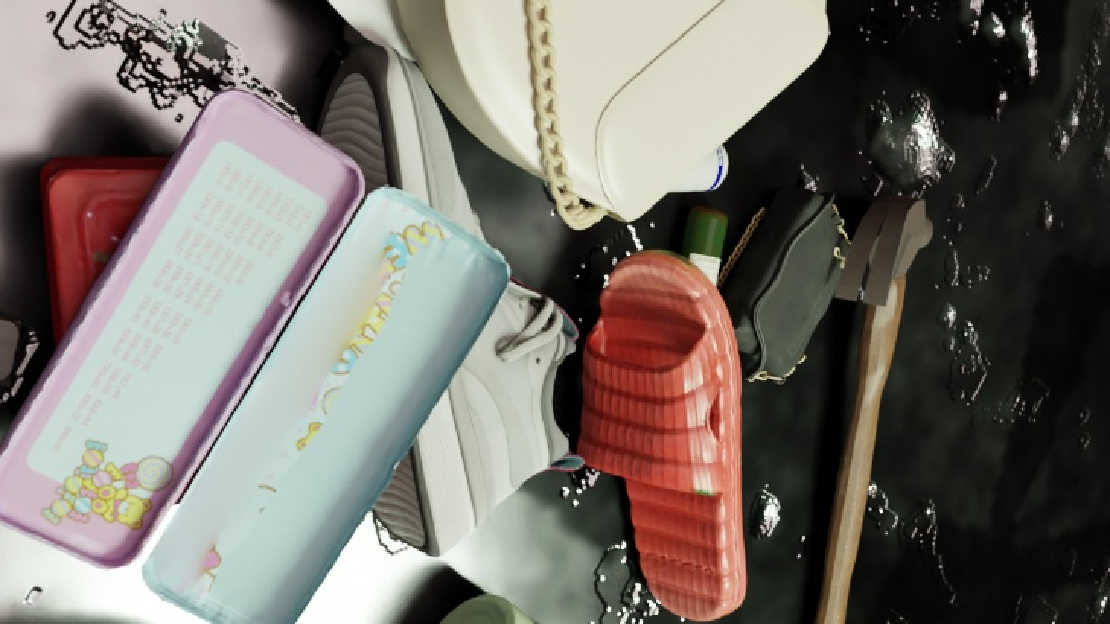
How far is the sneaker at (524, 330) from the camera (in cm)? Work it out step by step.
Opposite edges: (370, 43), (441, 556)
True size across the line of sight ≈ 27.3 cm
Size in pixels = √((441 - 370)² + (556 - 43)²) = 518 px
Focal length ≈ 1400 px
Depth = focal length × true size / size in pixels = 1400 × 27.3 / 518 = 73.8 cm
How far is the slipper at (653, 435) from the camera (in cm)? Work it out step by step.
Opposite edges: (655, 249), (664, 608)
True size across the line of sight ≈ 21.3 cm
Size in pixels = √((664 - 655)² + (608 - 249)²) = 359 px
Depth = focal length × true size / size in pixels = 1400 × 21.3 / 359 = 83.1 cm
